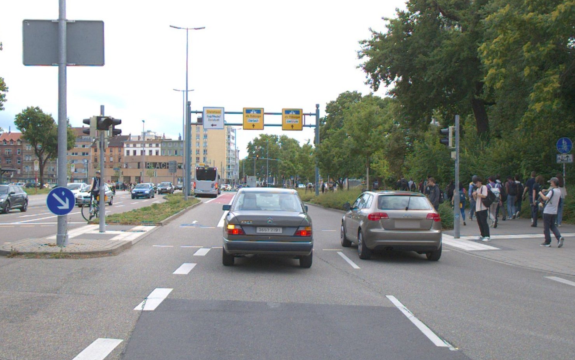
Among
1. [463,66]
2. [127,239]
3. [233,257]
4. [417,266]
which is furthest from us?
[463,66]

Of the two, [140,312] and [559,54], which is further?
[559,54]

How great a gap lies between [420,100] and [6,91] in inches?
1211

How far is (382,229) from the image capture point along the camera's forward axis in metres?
12.7

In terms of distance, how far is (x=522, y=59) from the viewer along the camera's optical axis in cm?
2397

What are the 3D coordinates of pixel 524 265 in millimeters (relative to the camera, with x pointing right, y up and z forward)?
(4836, -1660, 12982)

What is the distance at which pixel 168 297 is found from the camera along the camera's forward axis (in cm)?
830

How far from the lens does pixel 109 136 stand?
17.9 m

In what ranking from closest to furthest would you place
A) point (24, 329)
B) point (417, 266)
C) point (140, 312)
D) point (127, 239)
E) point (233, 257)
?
point (24, 329), point (140, 312), point (233, 257), point (417, 266), point (127, 239)

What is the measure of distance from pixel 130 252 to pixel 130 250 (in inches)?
19.9

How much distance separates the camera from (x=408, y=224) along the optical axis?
41.1ft

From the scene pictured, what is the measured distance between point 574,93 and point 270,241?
74.3 ft

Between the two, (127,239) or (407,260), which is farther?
(127,239)

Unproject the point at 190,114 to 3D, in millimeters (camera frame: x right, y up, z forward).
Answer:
(-7917, 5056, 51306)

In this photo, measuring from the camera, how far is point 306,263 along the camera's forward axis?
11.4 meters

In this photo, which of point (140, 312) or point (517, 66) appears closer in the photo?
point (140, 312)

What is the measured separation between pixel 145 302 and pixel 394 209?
20.9ft

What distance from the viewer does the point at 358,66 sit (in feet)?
143

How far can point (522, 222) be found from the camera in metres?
23.5

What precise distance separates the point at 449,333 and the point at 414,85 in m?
36.4

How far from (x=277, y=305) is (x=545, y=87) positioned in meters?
19.5

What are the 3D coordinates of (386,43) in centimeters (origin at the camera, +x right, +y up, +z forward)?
(644, 840, 4105)

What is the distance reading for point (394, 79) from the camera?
4232 cm
